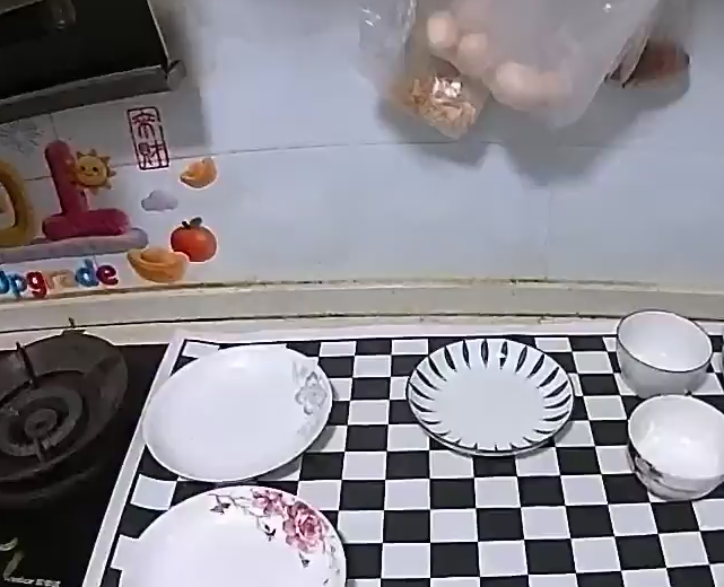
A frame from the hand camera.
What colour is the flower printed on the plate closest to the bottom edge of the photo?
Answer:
Pink and red
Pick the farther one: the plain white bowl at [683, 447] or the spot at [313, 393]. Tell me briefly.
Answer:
I think the spot at [313, 393].
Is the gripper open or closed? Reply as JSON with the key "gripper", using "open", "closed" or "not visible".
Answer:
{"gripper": "not visible"}
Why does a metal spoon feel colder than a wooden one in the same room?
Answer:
Metal conducts heat away from your hand faster than wood does.
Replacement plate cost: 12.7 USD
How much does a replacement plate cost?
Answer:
12.7 USD
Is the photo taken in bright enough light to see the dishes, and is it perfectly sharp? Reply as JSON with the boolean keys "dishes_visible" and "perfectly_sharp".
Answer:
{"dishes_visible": true, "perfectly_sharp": false}
